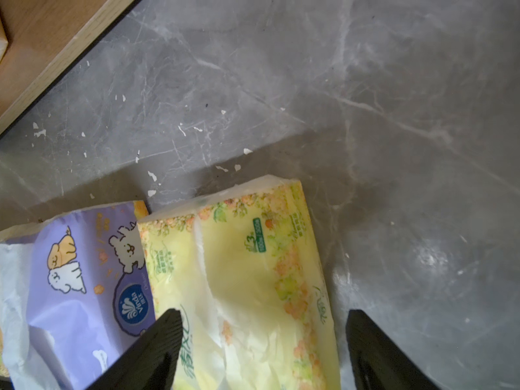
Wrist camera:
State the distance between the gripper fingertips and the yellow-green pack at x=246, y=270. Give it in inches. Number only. 0.8
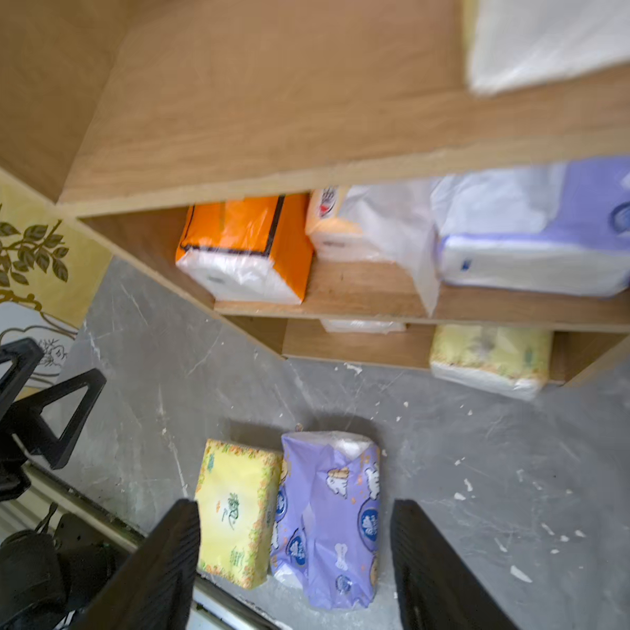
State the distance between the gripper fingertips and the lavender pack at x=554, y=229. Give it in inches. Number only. 7.4
